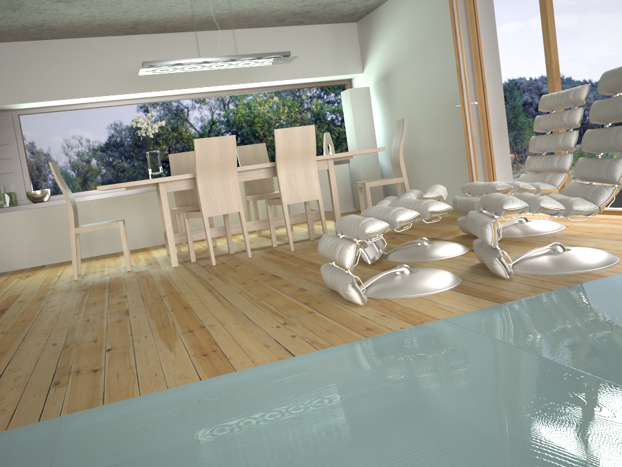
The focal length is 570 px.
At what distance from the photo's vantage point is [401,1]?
248 inches

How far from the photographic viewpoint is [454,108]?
5.74m

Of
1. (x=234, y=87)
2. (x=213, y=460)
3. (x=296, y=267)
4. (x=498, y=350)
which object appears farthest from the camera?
(x=234, y=87)

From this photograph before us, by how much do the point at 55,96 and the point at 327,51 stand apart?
3.32m

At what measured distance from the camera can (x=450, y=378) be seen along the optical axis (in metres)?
1.73

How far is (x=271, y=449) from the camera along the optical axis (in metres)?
1.45

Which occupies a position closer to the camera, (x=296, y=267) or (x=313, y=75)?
(x=296, y=267)

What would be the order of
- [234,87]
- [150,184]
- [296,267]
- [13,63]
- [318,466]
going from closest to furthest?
[318,466] < [296,267] < [150,184] < [13,63] < [234,87]

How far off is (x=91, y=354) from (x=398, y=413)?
1.55 meters

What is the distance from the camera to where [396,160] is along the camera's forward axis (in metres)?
5.80

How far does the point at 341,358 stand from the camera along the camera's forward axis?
6.68 feet

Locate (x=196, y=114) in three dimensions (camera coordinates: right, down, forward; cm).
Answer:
(-146, -152, 723)

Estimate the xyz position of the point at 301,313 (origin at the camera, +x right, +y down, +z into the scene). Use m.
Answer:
(-0.05, 0.38, 2.72)

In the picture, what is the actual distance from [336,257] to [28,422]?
1441 mm

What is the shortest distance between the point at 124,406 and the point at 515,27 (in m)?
19.1

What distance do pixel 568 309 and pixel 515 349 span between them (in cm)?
47

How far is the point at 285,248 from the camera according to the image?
4.97 meters

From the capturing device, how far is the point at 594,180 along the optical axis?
9.76ft

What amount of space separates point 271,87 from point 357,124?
4.35ft

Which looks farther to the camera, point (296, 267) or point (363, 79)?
point (363, 79)

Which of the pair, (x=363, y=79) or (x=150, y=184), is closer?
(x=150, y=184)

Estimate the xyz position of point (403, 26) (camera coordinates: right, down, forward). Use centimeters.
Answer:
(104, -233, 636)

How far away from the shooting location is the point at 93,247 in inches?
257
